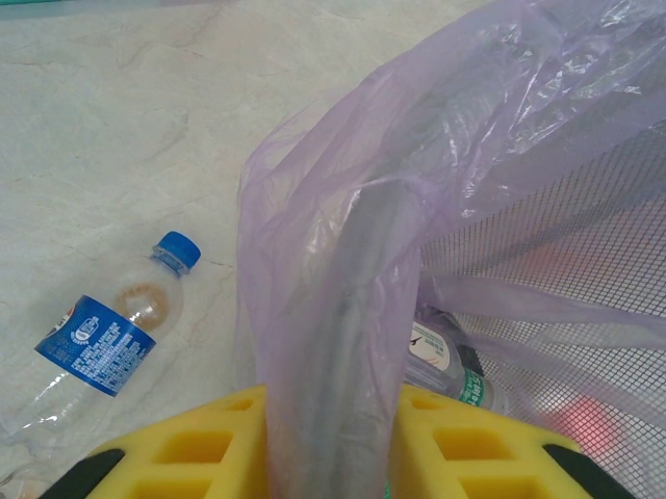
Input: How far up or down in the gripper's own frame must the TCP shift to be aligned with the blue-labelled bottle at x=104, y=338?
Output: down 3.3 in
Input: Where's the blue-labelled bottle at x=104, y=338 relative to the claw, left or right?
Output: left
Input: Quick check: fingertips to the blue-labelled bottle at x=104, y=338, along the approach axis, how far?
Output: 5.1 in
